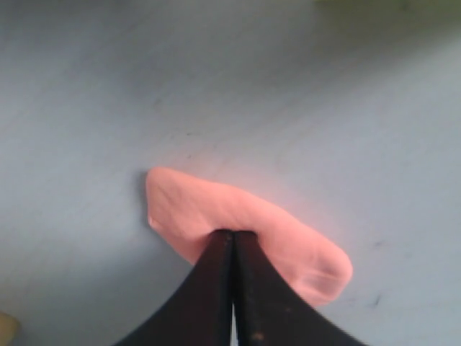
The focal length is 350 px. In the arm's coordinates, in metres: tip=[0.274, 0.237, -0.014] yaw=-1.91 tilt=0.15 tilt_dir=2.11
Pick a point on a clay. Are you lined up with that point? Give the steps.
Clay: pixel (189, 207)
Going straight down, the gripper lands at: (234, 251)
Error right in the picture: about -0.015 m
Error up in the picture: about 0.020 m
Picture right, in the arm's axes = (cos(yaw), sin(yaw)) = (cos(-1.91), sin(-1.91)) = (-0.333, -0.943)
Picture up, in the arm's axes = (-sin(yaw), cos(yaw)) = (0.943, -0.333)
Move = error right * picture right + error up * picture up = -0.015 * (-0.333, -0.943) + 0.020 * (0.943, -0.333) = (0.024, 0.007) m
Goal = tip + move = (0.274, 0.237) + (0.024, 0.007) = (0.298, 0.244) m
Length of the move = sqrt(0.024^2 + 0.007^2) = 0.025 m
Lined up (within 0.02 m)? 0.025 >= 0.02, so no
